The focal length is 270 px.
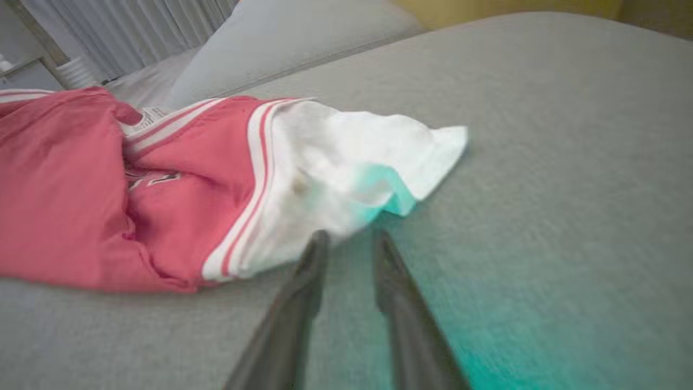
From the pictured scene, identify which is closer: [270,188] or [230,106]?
[270,188]

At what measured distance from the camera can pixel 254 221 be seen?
114 mm

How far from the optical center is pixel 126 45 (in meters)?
2.791

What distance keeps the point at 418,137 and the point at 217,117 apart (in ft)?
0.459

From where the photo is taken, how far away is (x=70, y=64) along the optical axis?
224.7cm

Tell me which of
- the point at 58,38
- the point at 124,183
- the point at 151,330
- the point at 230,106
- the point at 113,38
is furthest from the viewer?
the point at 113,38

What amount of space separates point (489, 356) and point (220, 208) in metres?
0.132

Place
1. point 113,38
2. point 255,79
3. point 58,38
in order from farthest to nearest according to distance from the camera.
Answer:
point 113,38
point 58,38
point 255,79

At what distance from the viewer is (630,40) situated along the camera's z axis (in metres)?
0.197

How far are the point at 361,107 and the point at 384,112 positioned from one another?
21 millimetres

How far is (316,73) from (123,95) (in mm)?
2918

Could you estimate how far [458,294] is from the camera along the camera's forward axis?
9.8 cm

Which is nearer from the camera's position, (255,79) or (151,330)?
(151,330)

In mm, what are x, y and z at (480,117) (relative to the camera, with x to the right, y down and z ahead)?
(80, -60, 159)

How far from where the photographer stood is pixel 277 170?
13.0 centimetres

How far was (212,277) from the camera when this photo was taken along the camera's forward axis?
0.113 meters

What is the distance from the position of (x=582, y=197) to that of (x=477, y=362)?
0.085 m

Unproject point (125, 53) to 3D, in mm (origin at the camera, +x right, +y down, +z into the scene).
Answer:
(-2447, -1812, 2834)

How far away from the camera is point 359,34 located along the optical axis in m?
0.466

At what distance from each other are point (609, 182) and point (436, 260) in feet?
0.286

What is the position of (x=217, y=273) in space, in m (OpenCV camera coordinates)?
(-0.054, 0.023, 0.111)

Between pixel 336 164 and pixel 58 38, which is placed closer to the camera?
pixel 336 164

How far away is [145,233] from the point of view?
0.448 feet
